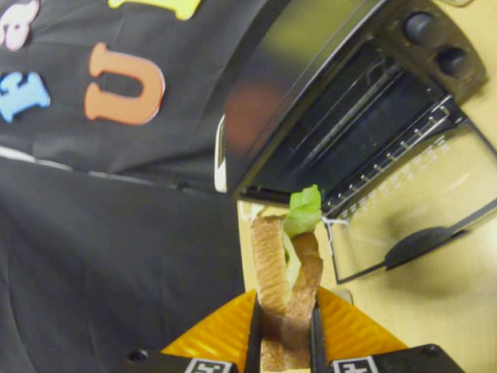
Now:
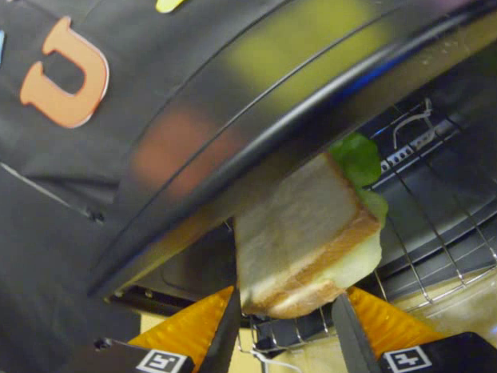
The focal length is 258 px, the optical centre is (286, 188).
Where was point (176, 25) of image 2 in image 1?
[201, 25]
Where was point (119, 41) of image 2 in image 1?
[158, 48]
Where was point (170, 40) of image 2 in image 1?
[201, 37]
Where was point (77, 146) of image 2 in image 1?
[154, 135]
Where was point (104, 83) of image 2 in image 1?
[161, 82]
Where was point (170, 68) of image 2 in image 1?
[212, 58]
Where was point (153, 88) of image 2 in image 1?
[204, 75]
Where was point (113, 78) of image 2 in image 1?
[167, 76]
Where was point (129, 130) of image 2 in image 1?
[195, 110]
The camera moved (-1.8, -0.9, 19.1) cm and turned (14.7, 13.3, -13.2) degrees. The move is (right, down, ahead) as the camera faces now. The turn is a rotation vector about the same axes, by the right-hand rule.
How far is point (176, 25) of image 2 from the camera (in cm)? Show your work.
Same point in image 1: (201, 25)
Lens distortion: too large to triangulate
Depth ≈ 40.9 cm
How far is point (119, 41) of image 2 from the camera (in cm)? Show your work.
Same point in image 1: (158, 48)
Lens distortion: too large to triangulate
Depth ≈ 40.3 cm
